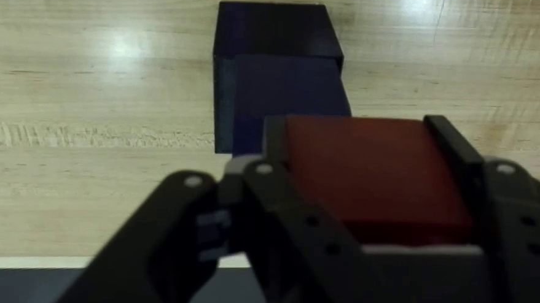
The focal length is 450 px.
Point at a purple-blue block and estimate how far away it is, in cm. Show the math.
Pixel: (265, 29)
Edge pixels: (214, 78), (340, 75)
Apparent size = √((340 - 214)² + (78 - 75)²) = 126 px
Real size ≈ 6.3 cm
Distance = focal length · real size / apparent size = 450 · 6.3 / 126 = 22.5 cm
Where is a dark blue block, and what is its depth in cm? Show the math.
Pixel: (287, 86)
Edge pixels: (234, 105), (349, 105)
Apparent size = 349 - 234 = 115 px
Real size ≈ 4.9 cm
Distance = focal length · real size / apparent size = 450 · 4.9 / 115 = 19.2 cm
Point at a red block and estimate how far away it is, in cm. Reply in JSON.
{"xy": [365, 162], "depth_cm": 13.8}
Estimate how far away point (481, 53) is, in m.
0.306
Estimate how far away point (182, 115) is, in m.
0.327
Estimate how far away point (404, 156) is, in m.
0.141
